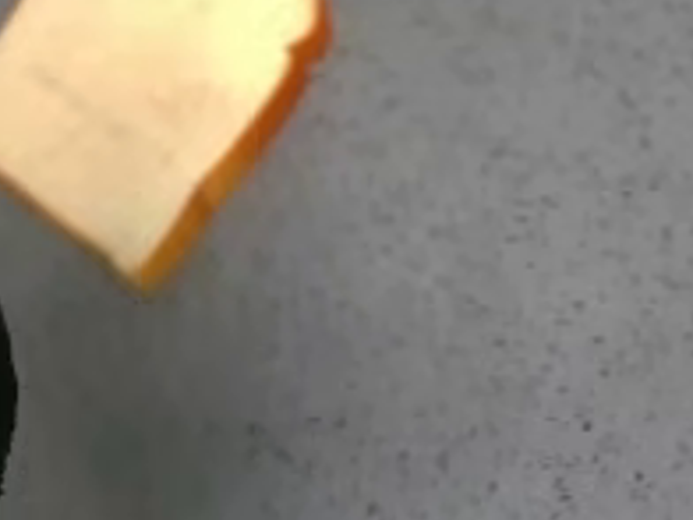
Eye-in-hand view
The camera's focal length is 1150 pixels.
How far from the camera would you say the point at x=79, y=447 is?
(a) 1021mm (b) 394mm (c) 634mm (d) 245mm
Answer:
(b) 394mm
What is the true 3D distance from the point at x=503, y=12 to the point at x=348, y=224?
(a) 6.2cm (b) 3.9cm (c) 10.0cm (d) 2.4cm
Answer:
(c) 10.0cm
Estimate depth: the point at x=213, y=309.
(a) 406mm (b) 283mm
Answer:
(a) 406mm
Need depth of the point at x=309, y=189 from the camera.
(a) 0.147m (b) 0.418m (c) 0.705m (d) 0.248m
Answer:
(b) 0.418m
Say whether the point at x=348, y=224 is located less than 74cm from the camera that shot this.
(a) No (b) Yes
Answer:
(b) Yes
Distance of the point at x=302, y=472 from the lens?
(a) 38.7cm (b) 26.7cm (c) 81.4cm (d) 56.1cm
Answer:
(a) 38.7cm
